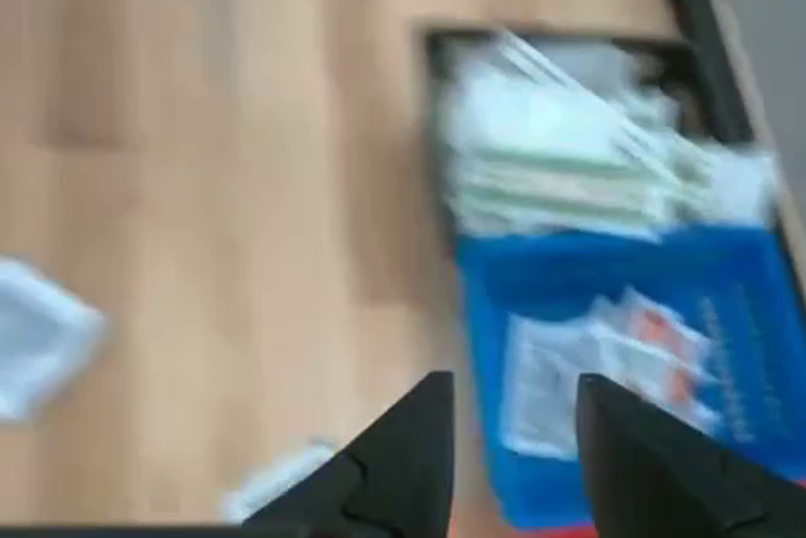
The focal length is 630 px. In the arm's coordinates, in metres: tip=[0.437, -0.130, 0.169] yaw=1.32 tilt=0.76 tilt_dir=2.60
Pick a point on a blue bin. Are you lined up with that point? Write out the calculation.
Blue bin: pixel (714, 271)
Where the gripper would land if lowered vertically: (373, 472)
Error right in the picture: about 0.162 m
Error up in the picture: about 0.098 m
Picture right, in the arm's axes = (cos(yaw), sin(yaw)) = (cos(1.32), sin(1.32)) = (0.248, 0.969)
Picture up, in the arm's axes = (-sin(yaw), cos(yaw)) = (-0.969, 0.248)
Move = error right * picture right + error up * picture up = 0.162 * (0.248, 0.969) + 0.098 * (-0.969, 0.248) = (-0.055, 0.181) m
Target = tip + move = (0.437, -0.130) + (-0.055, 0.181) = (0.382, 0.051) m
Length of the move = sqrt((-0.055)^2 + 0.181^2) = 0.189 m
Lined up (within 0.02 m)? 0.189 >= 0.02, so no
